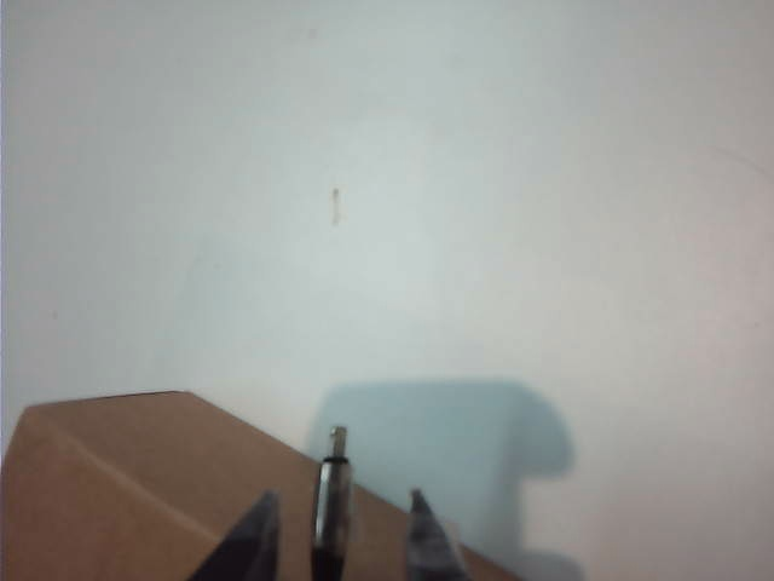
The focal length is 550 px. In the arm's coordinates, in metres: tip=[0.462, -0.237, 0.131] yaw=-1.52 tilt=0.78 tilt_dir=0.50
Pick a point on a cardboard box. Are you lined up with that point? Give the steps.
Cardboard box: pixel (127, 487)
Going straight down, the gripper lands at: (477, 460)
Offset right in the image ≈ -0.070 m
Offset up in the image ≈ -0.004 m
Image right, in the arm's axes = (cos(yaw), sin(yaw)) = (cos(-1.52), sin(-1.52)) = (0.051, -0.999)
Image up, in the arm's axes = (-sin(yaw), cos(yaw)) = (0.999, 0.051)
Move = offset right × image right + offset up × image up = -0.070 × (0.051, -0.999) + (-0.004) × (0.999, 0.051) = (-0.008, 0.070) m
Target = tip + move = (0.462, -0.237) + (-0.008, 0.070) = (0.454, -0.167) m
Distance to move = √((-0.008)² + 0.070²) = 0.070 m
Lined up (within 0.02 m)? 0.070 ≥ 0.02, so no
